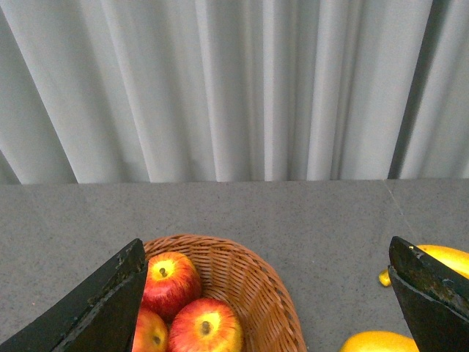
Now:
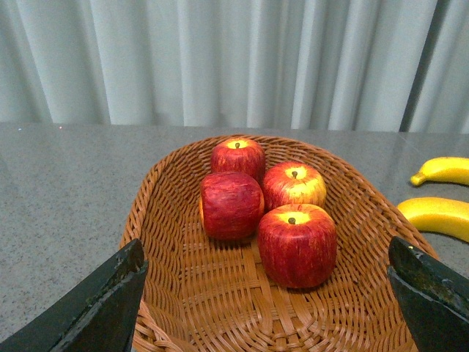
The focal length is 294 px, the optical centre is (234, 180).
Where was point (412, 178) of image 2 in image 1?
[381, 277]
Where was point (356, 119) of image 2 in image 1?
[339, 165]
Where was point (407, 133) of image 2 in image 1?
[396, 180]
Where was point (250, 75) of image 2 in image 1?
[212, 131]
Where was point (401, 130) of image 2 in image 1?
[390, 177]
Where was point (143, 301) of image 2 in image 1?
out of view
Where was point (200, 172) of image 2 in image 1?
hidden
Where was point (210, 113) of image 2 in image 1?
[176, 169]
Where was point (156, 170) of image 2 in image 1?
hidden
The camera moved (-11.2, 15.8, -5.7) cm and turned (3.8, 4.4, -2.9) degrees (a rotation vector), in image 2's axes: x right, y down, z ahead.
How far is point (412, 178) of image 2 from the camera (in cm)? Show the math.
In image 1: (381, 277)
Lens distortion: small
Corrected for the turn = (381, 277) rotated by (-3.8, -4.4, 2.9) degrees = (352, 302)
Parallax in y = 302 - 178 = 124 px
Pixels from centre = 302 - 180 = 122 px
Depth = (focal length × move down - pixels from centre × move ahead) / parallax = (294 × 15.8 - 122 × (-5.7)) / 124 = (4645.2 - (-695.4)) / 124 = 5340.6 / 124 = 43.1 cm
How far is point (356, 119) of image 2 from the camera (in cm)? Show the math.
In image 1: (339, 165)
Lens distortion: small
Corrected for the turn = (339, 165) rotated by (-3.8, -4.4, 2.9) degrees = (314, 189)
Parallax in y = 189 - 119 = 70 px
Pixels from centre = 189 - 180 = 9 px
Depth = (focal length × move down - pixels from centre × move ahead) / parallax = (294 × 15.8 - 9 × (-5.7)) / 70 = (4645.2 - (-51.3)) / 70 = 4696.5 / 70 = 67.1 cm
